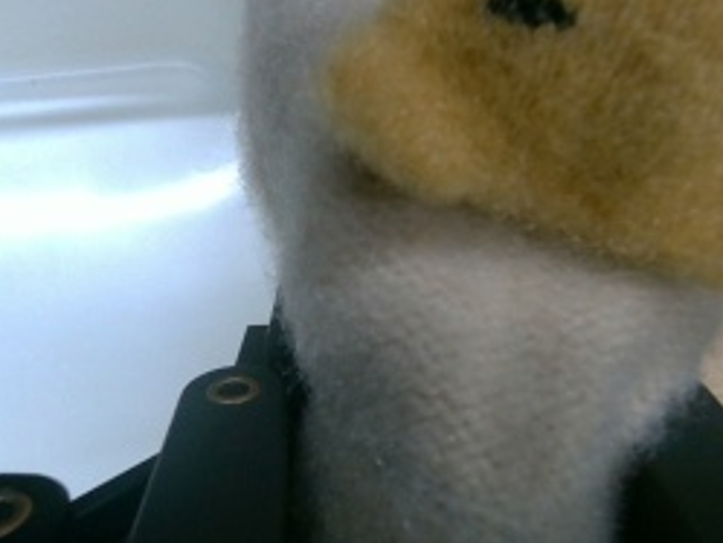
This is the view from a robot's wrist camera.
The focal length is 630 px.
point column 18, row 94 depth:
26.9 cm.
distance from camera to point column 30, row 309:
24.9 cm.
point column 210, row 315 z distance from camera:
26.2 cm.
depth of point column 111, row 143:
27.2 cm.
